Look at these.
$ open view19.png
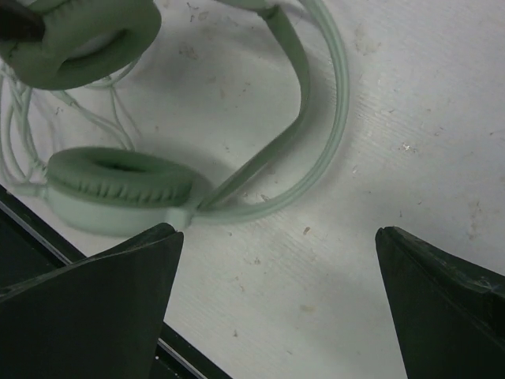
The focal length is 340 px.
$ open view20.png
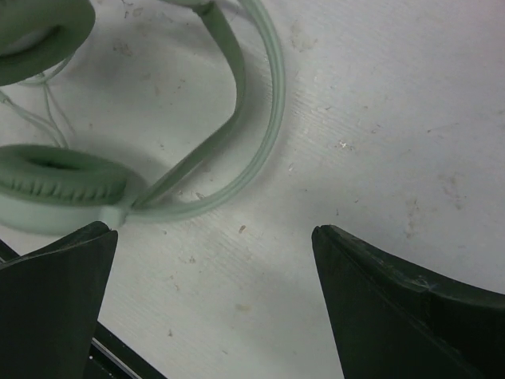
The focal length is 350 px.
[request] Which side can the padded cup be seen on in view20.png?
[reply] left
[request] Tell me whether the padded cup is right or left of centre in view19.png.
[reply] left
